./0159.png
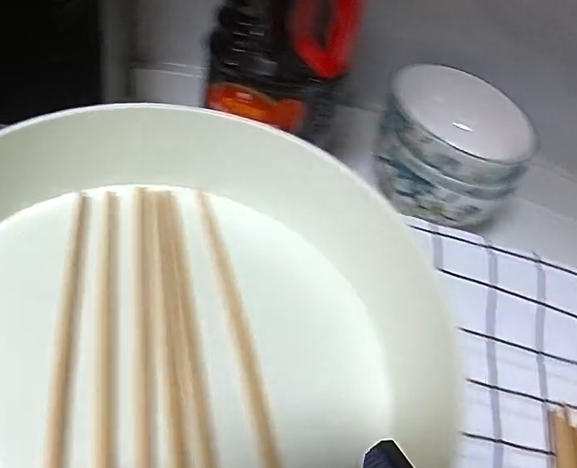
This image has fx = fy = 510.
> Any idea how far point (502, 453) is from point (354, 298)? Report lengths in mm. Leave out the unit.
139
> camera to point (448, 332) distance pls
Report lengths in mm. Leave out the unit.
231
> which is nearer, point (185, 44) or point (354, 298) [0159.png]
point (354, 298)
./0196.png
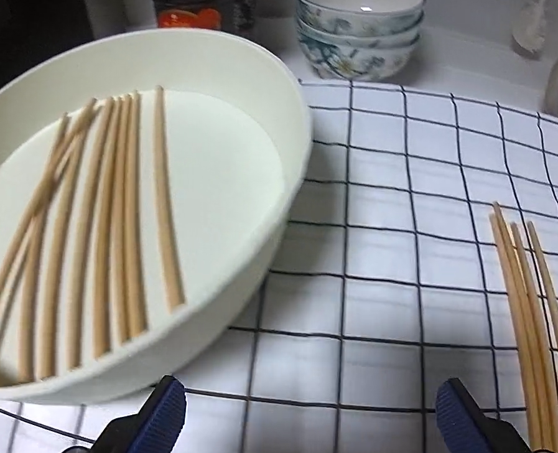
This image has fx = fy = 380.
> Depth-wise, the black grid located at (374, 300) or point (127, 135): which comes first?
black grid located at (374, 300)
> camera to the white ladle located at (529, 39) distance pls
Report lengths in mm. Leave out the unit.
344
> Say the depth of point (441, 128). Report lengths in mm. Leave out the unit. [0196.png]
306
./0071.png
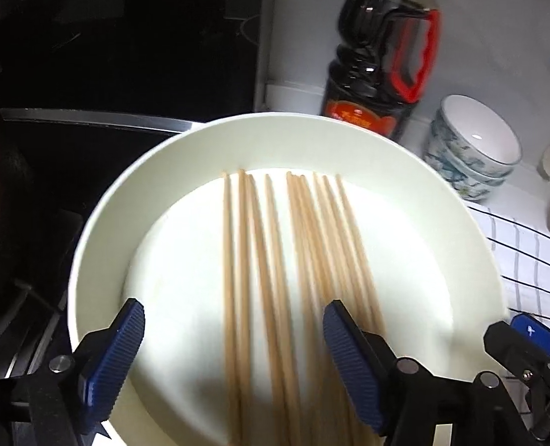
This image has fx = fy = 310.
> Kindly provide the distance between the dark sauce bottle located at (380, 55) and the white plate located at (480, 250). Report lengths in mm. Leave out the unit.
187
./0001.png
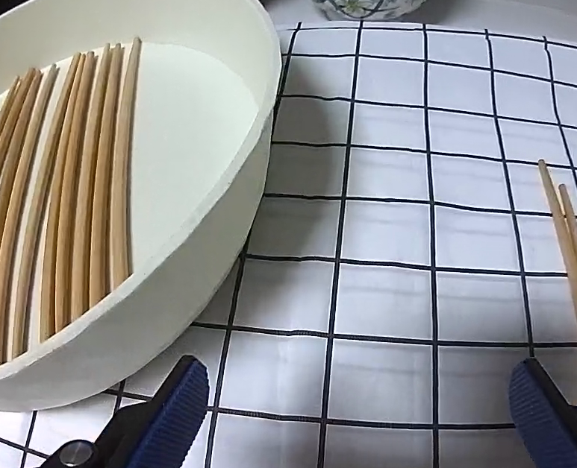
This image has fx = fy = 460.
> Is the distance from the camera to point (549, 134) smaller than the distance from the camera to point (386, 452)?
no
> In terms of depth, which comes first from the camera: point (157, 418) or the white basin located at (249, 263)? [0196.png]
point (157, 418)
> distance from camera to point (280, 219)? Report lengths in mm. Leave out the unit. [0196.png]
156
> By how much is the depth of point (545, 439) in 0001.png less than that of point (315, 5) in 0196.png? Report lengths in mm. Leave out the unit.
202
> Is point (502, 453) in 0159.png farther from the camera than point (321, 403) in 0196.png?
yes
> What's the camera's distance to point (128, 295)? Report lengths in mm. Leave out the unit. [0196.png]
199
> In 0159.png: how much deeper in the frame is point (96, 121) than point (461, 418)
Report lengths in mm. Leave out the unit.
97
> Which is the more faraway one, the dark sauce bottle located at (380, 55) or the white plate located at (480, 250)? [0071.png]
dark sauce bottle
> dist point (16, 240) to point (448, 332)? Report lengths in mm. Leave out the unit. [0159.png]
247
